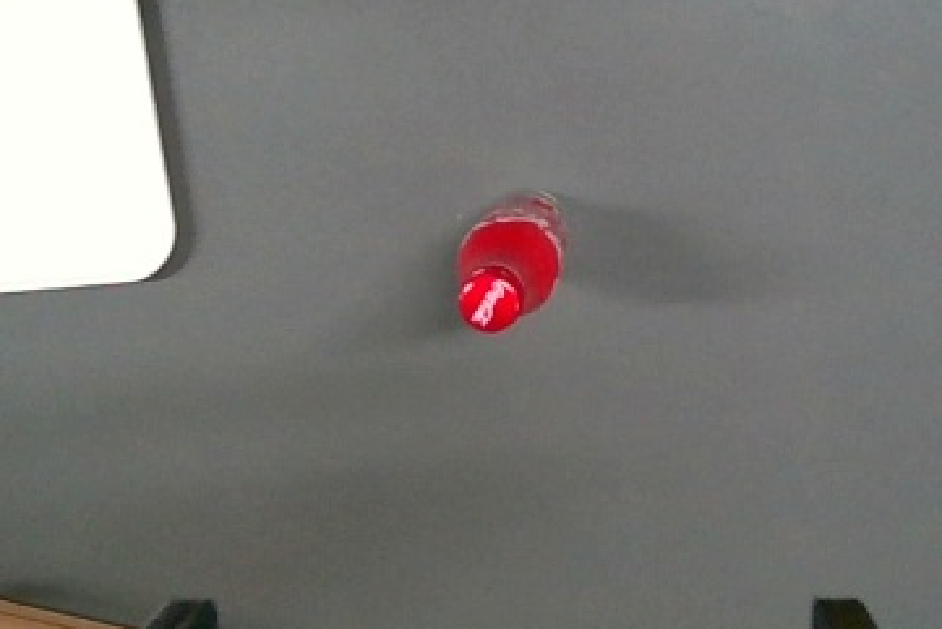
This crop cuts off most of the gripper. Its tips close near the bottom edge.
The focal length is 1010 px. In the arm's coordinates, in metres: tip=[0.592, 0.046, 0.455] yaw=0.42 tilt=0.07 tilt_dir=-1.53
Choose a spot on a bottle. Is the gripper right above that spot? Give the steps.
Bottle: pixel (507, 264)
Where the gripper would land: (574, 213)
Gap right in the image ≈ -0.027 m
Gap up in the image ≈ -0.002 m
Image right, in the arm's axes = (cos(yaw), sin(yaw)) = (cos(0.42), sin(0.42)) = (0.913, 0.408)
Image up, in the arm's axes = (-sin(yaw), cos(yaw)) = (-0.408, 0.913)
Move = gap right * image right + gap up * image up = -0.027 * (0.913, 0.408) + (-0.002) * (-0.408, 0.913) = (-0.024, -0.013) m
Goal = tip + move = (0.592, 0.046) + (-0.024, -0.013) = (0.568, 0.033) m
Length of the move = sqrt((-0.024)^2 + (-0.013)^2) = 0.027 m
Lined up (within 0.02 m)? 0.027 >= 0.02, so no
